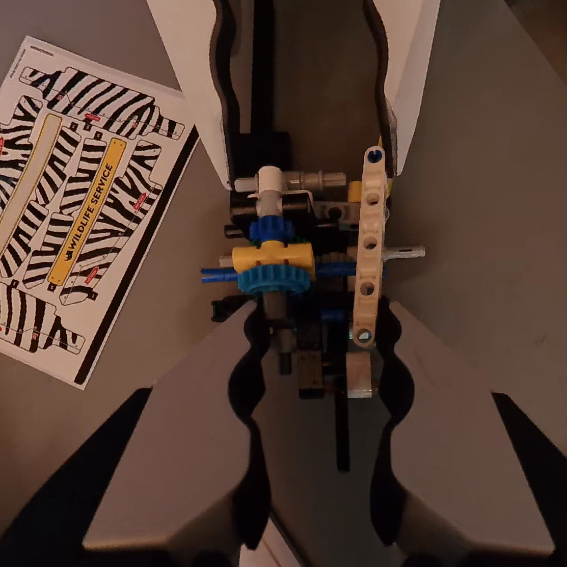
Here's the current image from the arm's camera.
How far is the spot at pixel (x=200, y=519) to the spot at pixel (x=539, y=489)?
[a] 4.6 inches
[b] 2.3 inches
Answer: [b]
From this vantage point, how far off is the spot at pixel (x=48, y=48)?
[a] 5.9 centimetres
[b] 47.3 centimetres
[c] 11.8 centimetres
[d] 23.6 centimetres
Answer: [d]
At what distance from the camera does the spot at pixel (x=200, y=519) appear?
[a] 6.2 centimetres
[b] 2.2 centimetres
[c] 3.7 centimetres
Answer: [a]
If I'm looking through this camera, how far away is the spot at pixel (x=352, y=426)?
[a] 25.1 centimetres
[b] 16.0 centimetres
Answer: [b]
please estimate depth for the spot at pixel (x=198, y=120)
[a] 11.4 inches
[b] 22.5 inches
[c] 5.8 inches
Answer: [c]
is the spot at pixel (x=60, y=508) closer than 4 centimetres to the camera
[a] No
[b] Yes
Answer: [a]
